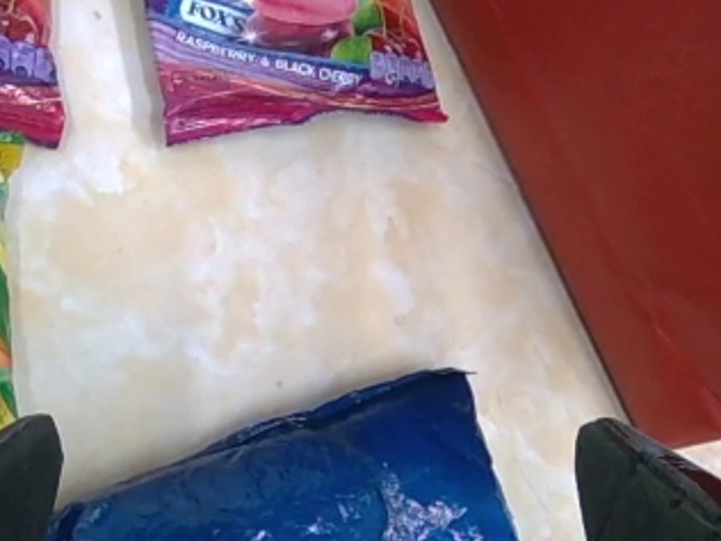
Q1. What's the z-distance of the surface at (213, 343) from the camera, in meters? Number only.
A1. 0.328

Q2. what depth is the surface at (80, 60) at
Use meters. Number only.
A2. 0.338

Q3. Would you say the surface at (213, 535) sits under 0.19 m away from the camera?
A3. No

